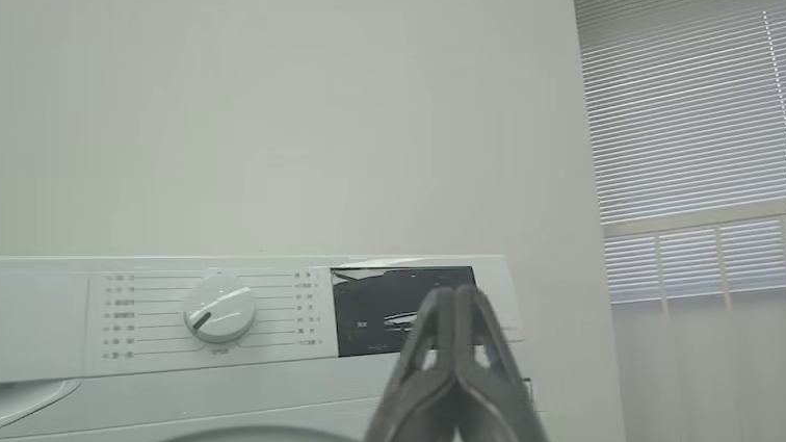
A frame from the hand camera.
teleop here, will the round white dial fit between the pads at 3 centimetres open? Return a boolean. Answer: False
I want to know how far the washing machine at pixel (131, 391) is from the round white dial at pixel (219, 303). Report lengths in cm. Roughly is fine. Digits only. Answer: 9
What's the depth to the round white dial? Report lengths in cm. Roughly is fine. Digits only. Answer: 43
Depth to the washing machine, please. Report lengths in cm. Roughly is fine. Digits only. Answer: 40
